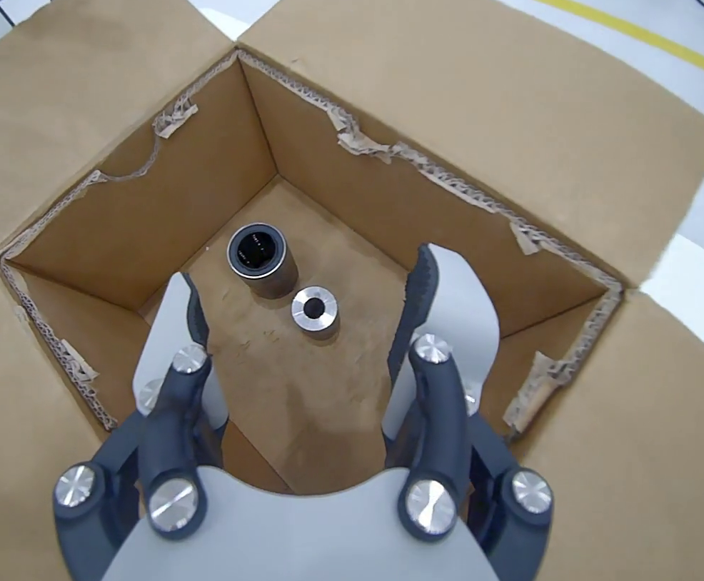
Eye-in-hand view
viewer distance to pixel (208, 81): 0.23 m
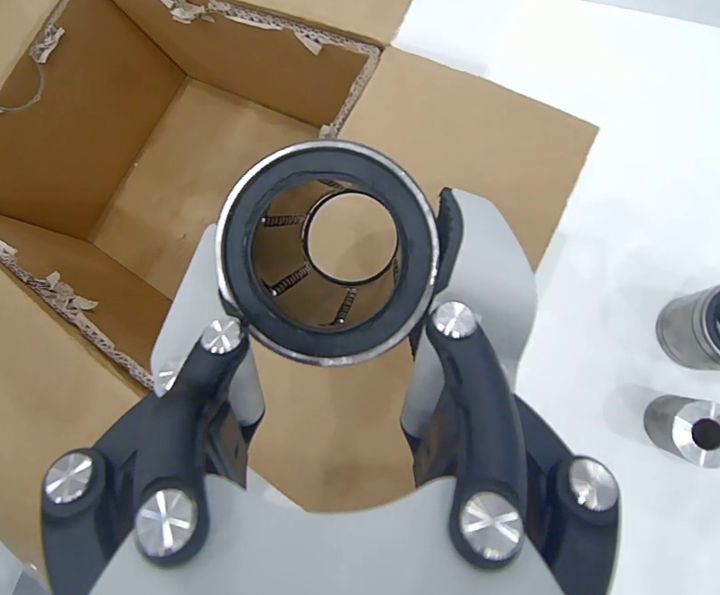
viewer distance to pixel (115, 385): 0.24 m
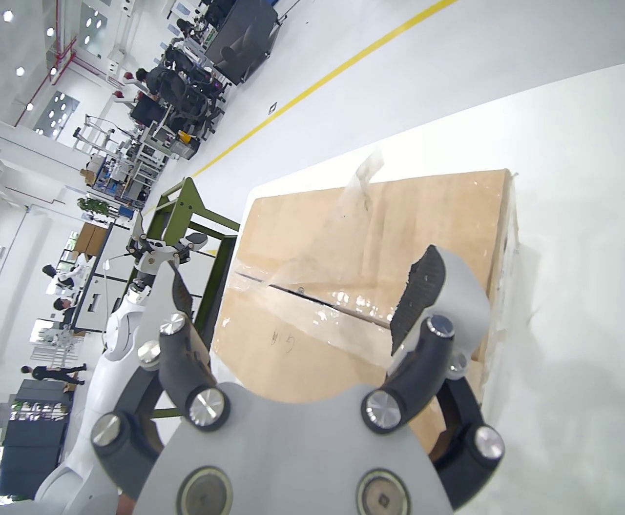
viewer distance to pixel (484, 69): 0.96 m
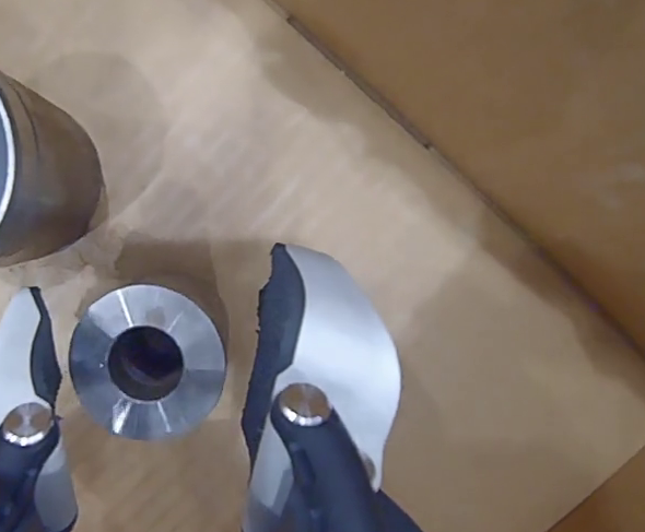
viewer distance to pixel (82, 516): 0.16 m
